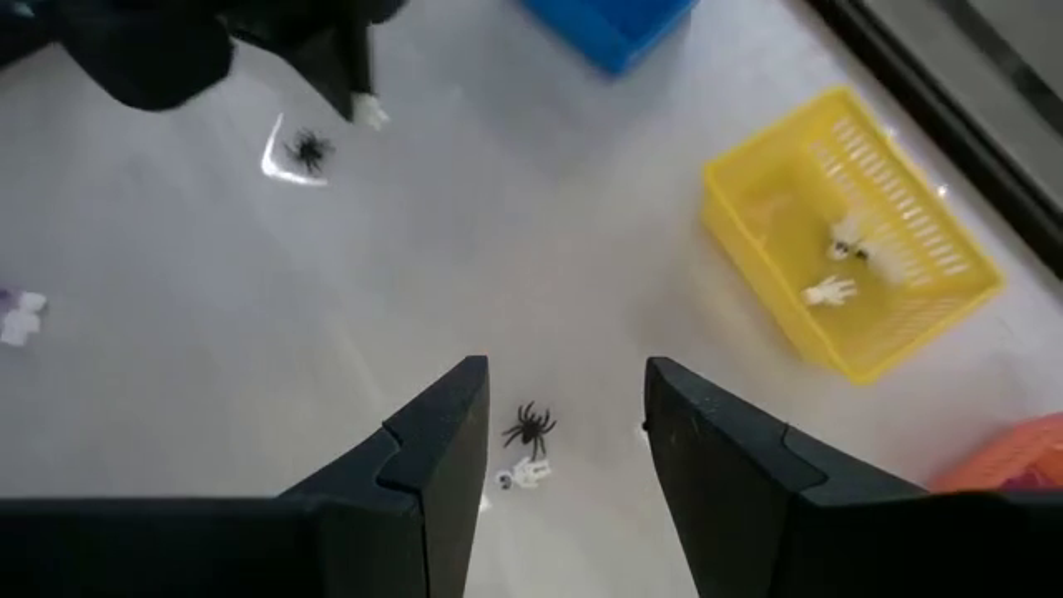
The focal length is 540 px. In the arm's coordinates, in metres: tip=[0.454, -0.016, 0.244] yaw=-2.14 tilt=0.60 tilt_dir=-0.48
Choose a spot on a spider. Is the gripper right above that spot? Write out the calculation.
Spider: pixel (533, 426)
Spot straight below the gripper: (569, 414)
Offset right in the picture ≈ -0.023 m
Offset up in the picture ≈ -0.007 m
Picture right, in the arm's axes = (cos(yaw), sin(yaw)) = (cos(-2.14), sin(-2.14)) = (-0.539, -0.842)
Picture up, in the arm's axes = (-sin(yaw), cos(yaw)) = (0.842, -0.539)
Move = offset right × picture right + offset up × picture up = -0.023 × (-0.539, -0.842) + (-0.007) × (0.842, -0.539) = (0.007, 0.023) m
New position = tip + move = (0.454, -0.016) + (0.007, 0.023) = (0.461, 0.007) m
Distance to move = √(0.007² + 0.023²) = 0.024 m
Lined up (within 0.02 m)? 0.024 ≥ 0.02, so no
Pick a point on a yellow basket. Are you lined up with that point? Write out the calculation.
Yellow basket: pixel (821, 171)
Spot straight below the gripper: (569, 414)
Offset right in the picture ≈ 0.177 m
Offset up in the picture ≈ 0.162 m
Picture right, in the arm's axes = (cos(yaw), sin(yaw)) = (cos(-2.14), sin(-2.14)) = (-0.539, -0.842)
Picture up, in the arm's axes = (-sin(yaw), cos(yaw)) = (0.842, -0.539)
Move = offset right × picture right + offset up × picture up = 0.177 × (-0.539, -0.842) + 0.162 × (0.842, -0.539) = (0.041, -0.236) m
New position = tip + move = (0.454, -0.016) + (0.041, -0.236) = (0.495, -0.252) m
Distance to move = √(0.041² + (-0.236)²) = 0.240 m
Lined up (within 0.02 m)? 0.240 ≥ 0.02, so no
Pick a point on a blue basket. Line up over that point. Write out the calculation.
Blue basket: pixel (615, 50)
Spot straight below the gripper: (569, 414)
Offset right in the picture ≈ 0.035 m
Offset up in the picture ≈ 0.238 m
Picture right, in the arm's axes = (cos(yaw), sin(yaw)) = (cos(-2.14), sin(-2.14)) = (-0.539, -0.842)
Picture up, in the arm's axes = (-sin(yaw), cos(yaw)) = (0.842, -0.539)
Move = offset right × picture right + offset up × picture up = 0.035 × (-0.539, -0.842) + 0.238 × (0.842, -0.539) = (0.182, -0.158) m
New position = tip + move = (0.454, -0.016) + (0.182, -0.158) = (0.636, -0.174) m
Distance to move = √(0.182² + (-0.158)²) = 0.241 m
Lined up before moving (within 0.02 m)? 0.241 ≥ 0.02, so no
